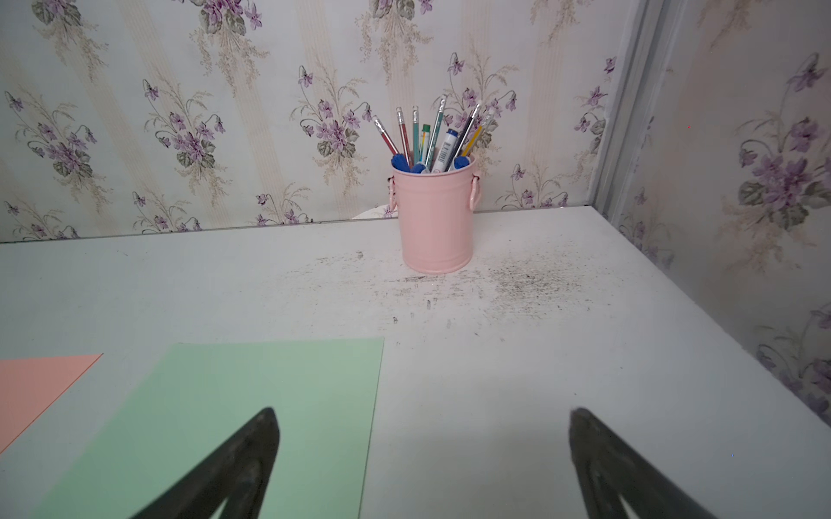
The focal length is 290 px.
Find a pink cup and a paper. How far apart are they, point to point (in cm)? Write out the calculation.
Pink cup: pixel (436, 199), depth ≈ 31.6 cm
Paper: pixel (209, 386), depth ≈ 24.8 cm
Difference in the image plane ≈ 25.6 cm
Depth difference = 31.6 − 24.8 = 6.8 cm
Total distance = √(difference in the image plane² + depth difference²) = √(25.6² + 6.8²) = 26.5 cm
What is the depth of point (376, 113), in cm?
47.6
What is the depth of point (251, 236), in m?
0.458
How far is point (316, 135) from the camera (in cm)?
49.3
